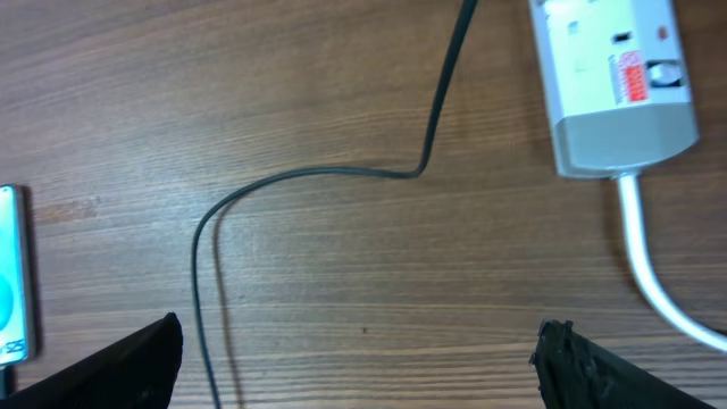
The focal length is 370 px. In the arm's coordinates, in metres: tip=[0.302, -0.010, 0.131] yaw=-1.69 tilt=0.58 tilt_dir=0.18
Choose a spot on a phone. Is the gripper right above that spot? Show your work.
Phone: at (24, 324)
Where the gripper would land: (403, 286)
Error right in the image: about -0.300 m
Error up in the image: about -0.038 m
Image right, in the arm's axes = (cos(yaw), sin(yaw)) = (cos(-1.69), sin(-1.69)) = (-0.119, -0.993)
Image up, in the arm's axes = (-sin(yaw), cos(yaw)) = (0.993, -0.119)
Move = error right * image right + error up * image up = -0.300 * (-0.119, -0.993) + (-0.038) * (0.993, -0.119) = (-0.002, 0.302) m
Target = tip + move = (0.302, -0.010) + (-0.002, 0.302) = (0.300, 0.292) m
Length of the move = sqrt((-0.002)^2 + 0.302^2) = 0.302 m
Lined up (within 0.02 m)? 0.302 >= 0.02, so no
